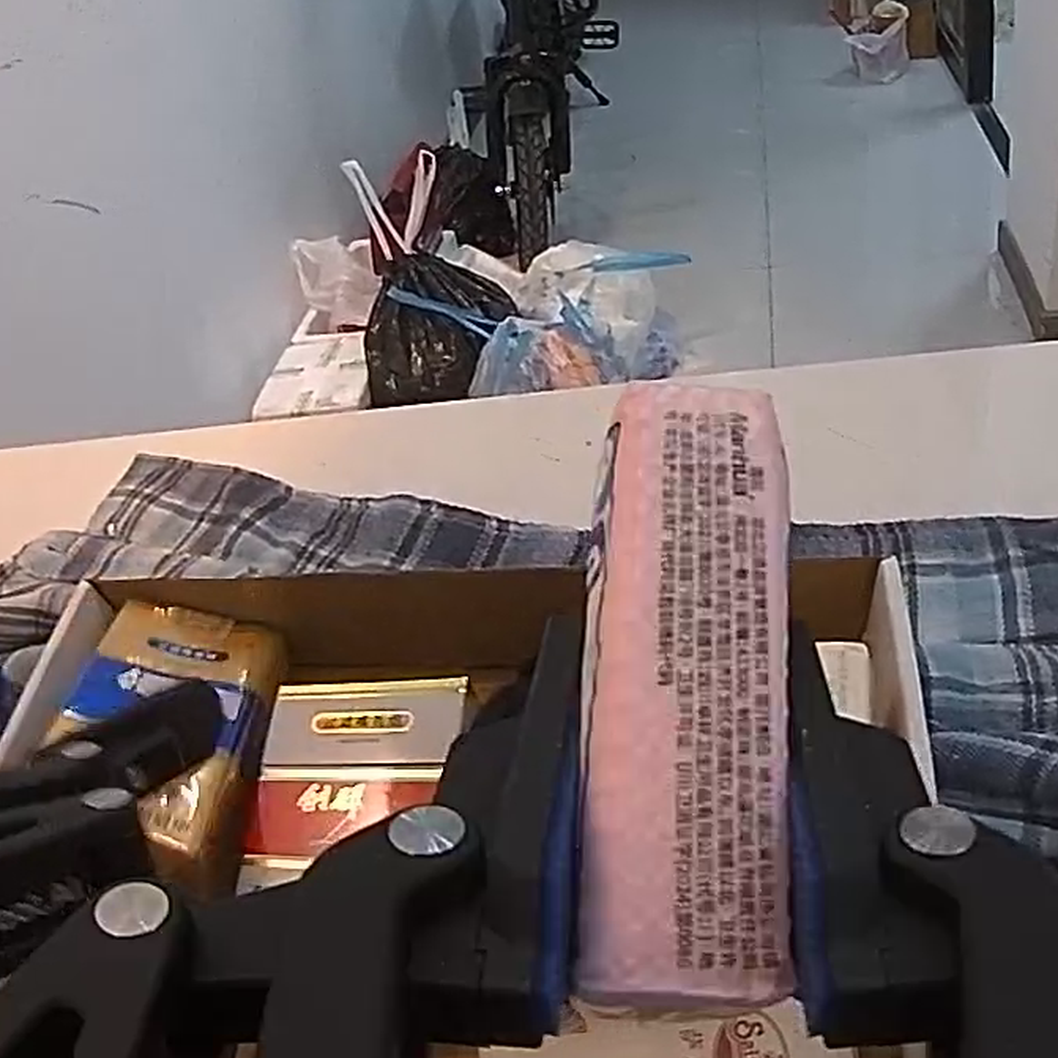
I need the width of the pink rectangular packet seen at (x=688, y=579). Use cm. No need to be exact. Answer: 2 cm
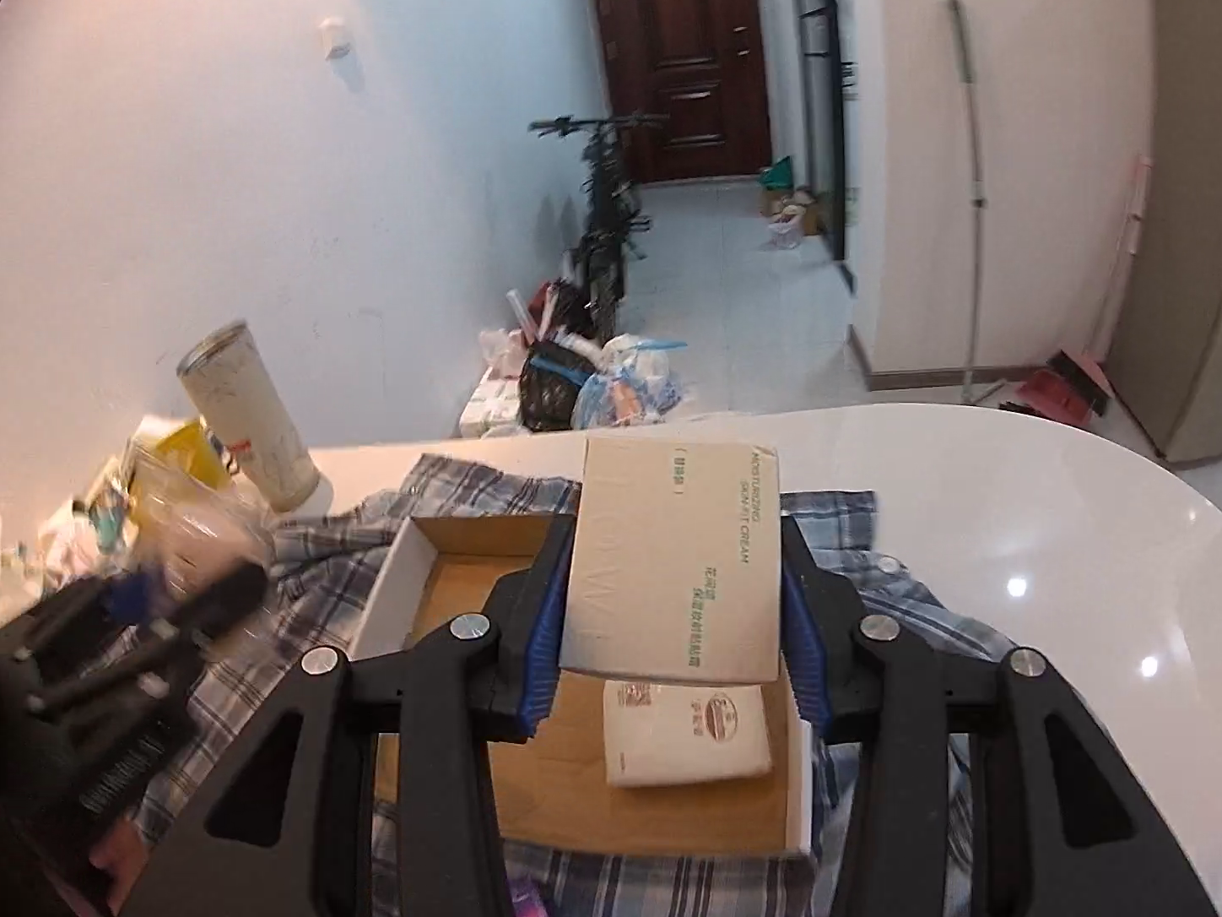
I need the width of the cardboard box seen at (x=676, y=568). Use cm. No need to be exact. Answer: 4 cm
